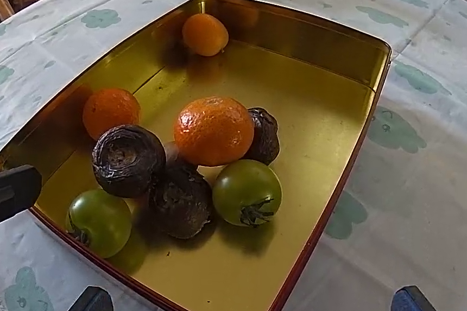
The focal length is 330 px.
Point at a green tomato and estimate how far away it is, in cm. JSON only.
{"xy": [247, 190], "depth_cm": 16.5}
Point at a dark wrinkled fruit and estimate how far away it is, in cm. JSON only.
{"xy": [129, 153], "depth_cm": 15.8}
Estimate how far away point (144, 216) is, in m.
0.19
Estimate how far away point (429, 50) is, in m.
0.32
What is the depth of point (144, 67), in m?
0.24
